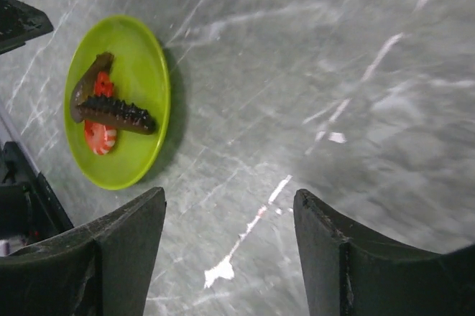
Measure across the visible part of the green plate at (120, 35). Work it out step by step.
True size ≈ 14.9 cm
Edges: (117, 16), (117, 189)
Size in pixels = 189 − 16 = 173 px
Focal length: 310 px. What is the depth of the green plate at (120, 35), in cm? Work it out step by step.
Depth = focal length × true size ÷ size in pixels = 310 × 14.9 ÷ 173 = 26.7 cm
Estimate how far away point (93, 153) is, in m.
0.30
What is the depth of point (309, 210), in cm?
11.3
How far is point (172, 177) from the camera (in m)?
0.26
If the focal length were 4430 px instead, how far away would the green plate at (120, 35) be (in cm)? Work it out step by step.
Depth = focal length × true size ÷ size in pixels = 4430 × 14.9 ÷ 173 = 381.5 cm
